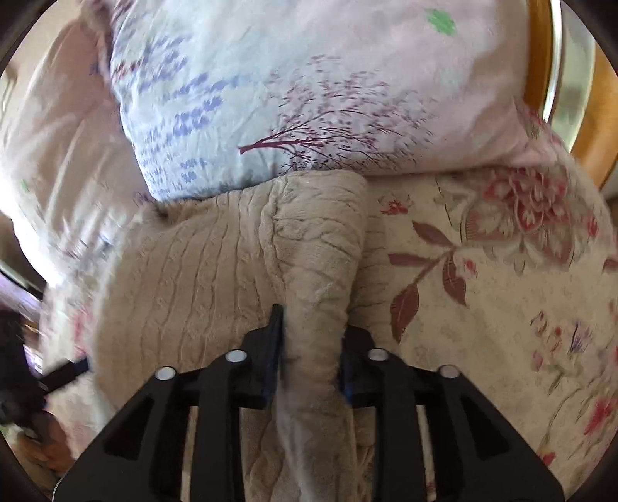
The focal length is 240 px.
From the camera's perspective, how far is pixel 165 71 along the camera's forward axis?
126mm

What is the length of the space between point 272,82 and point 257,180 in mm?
84

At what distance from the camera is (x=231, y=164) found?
0.175 m

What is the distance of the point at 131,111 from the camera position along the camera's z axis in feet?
0.494

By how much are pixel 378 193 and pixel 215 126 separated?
0.143 metres

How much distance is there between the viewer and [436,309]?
0.443 ft

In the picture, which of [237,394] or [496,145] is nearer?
[237,394]

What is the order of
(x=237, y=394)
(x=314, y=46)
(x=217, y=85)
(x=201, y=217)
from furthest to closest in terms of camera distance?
(x=201, y=217) → (x=217, y=85) → (x=314, y=46) → (x=237, y=394)

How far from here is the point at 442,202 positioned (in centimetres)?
17.0

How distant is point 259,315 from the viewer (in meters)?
0.121

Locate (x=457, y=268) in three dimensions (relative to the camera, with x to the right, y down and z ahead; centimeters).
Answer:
(10.4, 1.3, 14.2)

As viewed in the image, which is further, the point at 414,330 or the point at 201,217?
the point at 201,217

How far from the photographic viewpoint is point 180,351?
112 mm

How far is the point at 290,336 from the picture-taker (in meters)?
0.096

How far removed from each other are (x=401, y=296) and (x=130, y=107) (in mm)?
285

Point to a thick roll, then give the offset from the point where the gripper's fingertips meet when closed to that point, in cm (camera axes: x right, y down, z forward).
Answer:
[317, 247], offset (0.4, -3.8, -0.9)

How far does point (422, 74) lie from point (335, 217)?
0.113m

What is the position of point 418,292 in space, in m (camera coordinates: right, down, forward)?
(0.074, 0.027, 0.145)
